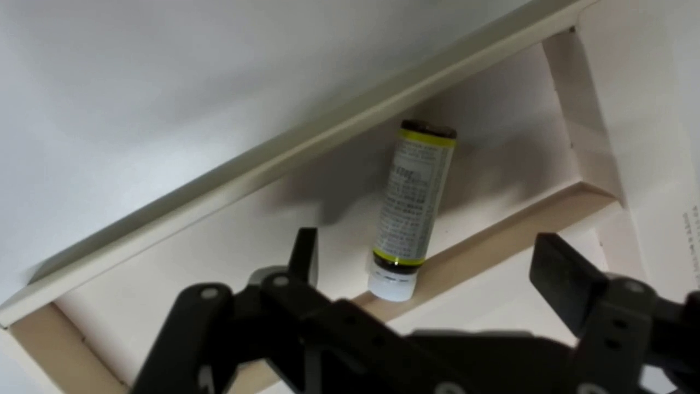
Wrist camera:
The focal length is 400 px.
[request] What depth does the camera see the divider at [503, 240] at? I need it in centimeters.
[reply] 19.4 centimeters.
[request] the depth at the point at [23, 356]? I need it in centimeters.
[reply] 16.4 centimeters.
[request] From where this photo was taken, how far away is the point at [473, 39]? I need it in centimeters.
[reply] 17.5 centimeters.
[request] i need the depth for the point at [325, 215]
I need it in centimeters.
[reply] 18.9 centimeters.
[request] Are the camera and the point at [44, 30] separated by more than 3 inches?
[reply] Yes.
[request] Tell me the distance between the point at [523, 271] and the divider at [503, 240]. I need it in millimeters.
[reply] 33 millimeters.
